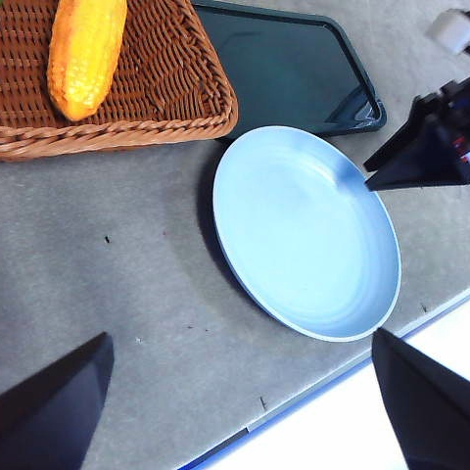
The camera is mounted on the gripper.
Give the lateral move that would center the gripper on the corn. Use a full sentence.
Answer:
The left/right gap between the gripper fingers and the corn measures 10 cm left.
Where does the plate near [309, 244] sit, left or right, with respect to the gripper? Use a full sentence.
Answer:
The lateral correction needed for the plate near [309, 244] is to the right.
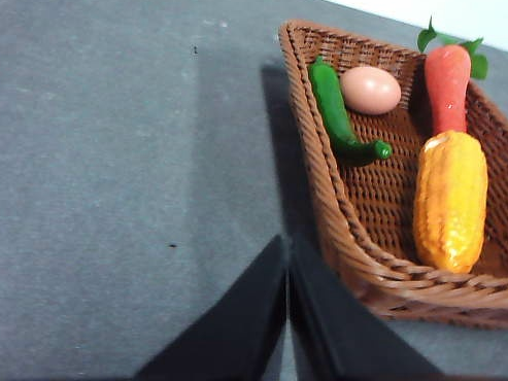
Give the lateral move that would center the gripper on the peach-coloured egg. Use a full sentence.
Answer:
The left/right gap between the gripper fingers and the peach-coloured egg measures 7 cm right.
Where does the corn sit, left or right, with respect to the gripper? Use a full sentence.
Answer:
The lateral correction needed for the corn is to the right.
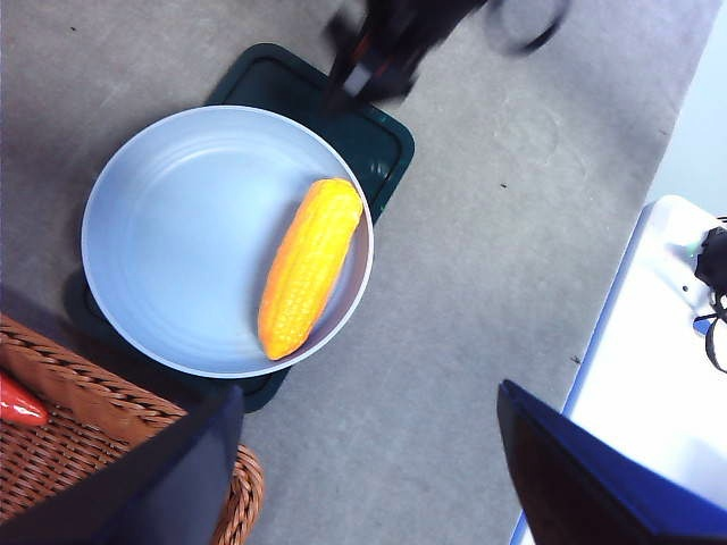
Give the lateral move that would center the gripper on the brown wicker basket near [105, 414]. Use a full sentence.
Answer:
The left/right gap between the gripper fingers and the brown wicker basket measures 17 cm left.
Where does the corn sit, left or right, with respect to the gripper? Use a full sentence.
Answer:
The lateral correction needed for the corn is to the left.
